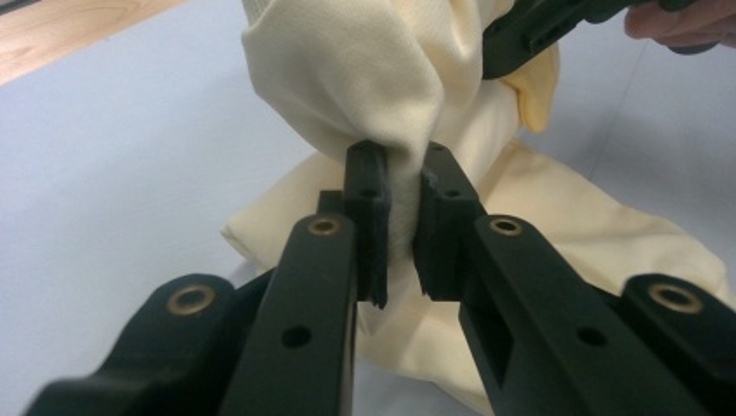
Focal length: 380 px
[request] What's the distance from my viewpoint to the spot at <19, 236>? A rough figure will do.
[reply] Approx. 17cm
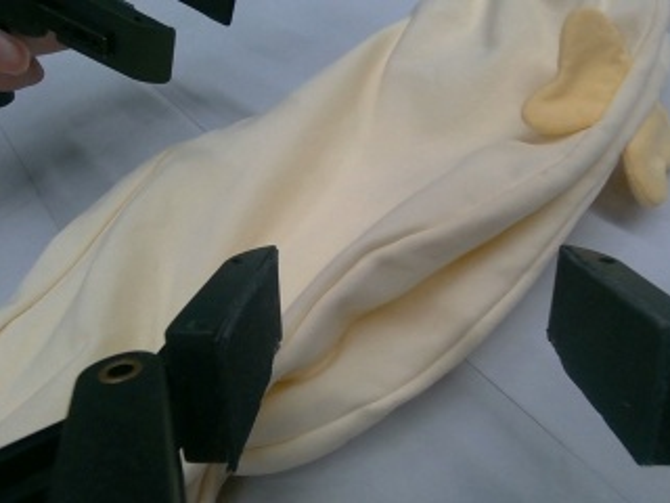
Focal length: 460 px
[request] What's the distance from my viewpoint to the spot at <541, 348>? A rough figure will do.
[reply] Approx. 15cm
